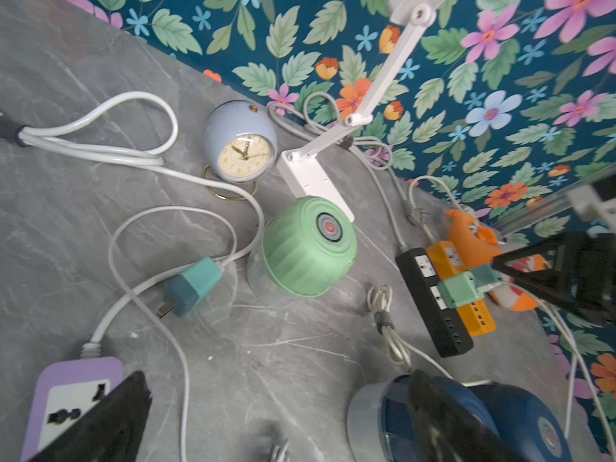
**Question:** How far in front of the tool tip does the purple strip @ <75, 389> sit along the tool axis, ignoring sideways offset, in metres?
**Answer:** 0.050 metres

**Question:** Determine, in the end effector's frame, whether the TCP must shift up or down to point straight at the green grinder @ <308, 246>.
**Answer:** Down

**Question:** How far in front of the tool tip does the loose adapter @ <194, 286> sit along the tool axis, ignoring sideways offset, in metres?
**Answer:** 0.126 metres

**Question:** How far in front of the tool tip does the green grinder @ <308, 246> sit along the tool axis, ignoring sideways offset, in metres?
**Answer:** 0.135 metres

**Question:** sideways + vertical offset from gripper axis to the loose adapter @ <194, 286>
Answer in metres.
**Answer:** Left: 0.078 metres / down: 0.054 metres

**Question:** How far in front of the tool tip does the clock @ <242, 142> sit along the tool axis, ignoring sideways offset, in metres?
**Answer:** 0.243 metres

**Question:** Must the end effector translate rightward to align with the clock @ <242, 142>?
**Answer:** Nope

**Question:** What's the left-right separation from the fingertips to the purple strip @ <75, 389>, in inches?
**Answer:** Left: 5.4 inches

